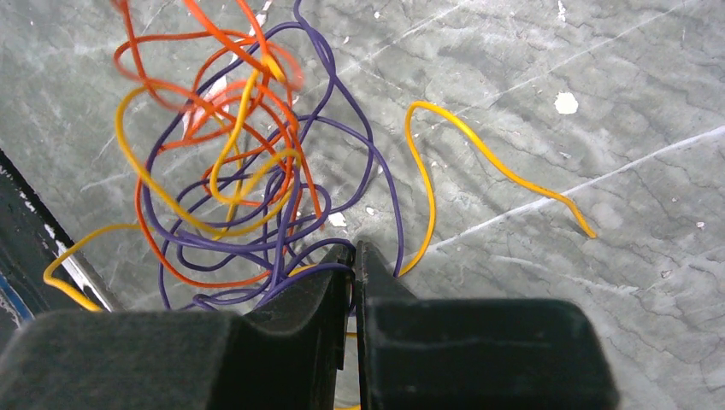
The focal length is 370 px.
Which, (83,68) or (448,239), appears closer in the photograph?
(448,239)

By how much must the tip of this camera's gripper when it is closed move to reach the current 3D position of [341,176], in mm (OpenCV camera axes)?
(-6, -30, 5)

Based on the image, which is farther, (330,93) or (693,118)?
(330,93)

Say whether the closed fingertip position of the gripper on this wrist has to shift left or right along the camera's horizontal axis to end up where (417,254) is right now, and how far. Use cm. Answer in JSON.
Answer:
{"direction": "right", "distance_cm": 2.5}

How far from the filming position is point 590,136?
0.122 meters

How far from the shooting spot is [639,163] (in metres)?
0.118

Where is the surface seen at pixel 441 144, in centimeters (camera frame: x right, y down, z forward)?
(2.7, -2.2, 13.9)

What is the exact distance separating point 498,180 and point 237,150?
0.363 ft

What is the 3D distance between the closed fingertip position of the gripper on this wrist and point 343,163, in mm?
36

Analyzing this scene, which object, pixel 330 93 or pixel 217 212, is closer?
pixel 330 93

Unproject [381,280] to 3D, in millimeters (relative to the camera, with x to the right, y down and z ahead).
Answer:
(3, 21, 99)

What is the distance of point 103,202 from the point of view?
20.5cm

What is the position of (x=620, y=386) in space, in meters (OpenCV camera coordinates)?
(0.087, 0.064, 0.127)

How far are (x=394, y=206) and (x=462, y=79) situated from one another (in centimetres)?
5.3

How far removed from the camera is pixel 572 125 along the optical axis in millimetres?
123

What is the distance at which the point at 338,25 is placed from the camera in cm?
14.7

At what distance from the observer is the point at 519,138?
0.129 metres

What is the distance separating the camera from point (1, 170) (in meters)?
0.232

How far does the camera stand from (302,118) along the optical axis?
0.156 meters

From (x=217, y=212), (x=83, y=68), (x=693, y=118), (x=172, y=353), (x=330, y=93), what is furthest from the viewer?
(x=83, y=68)

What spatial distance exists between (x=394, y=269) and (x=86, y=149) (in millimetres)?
186

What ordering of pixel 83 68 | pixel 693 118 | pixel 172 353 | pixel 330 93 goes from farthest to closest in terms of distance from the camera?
1. pixel 83 68
2. pixel 330 93
3. pixel 693 118
4. pixel 172 353

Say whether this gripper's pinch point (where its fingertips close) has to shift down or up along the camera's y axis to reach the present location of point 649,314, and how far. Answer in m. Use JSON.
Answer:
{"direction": "down", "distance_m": 0.018}

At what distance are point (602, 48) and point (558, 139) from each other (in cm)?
3.1

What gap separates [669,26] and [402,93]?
85 mm

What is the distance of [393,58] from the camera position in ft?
0.463

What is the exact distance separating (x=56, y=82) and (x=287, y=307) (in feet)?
0.729
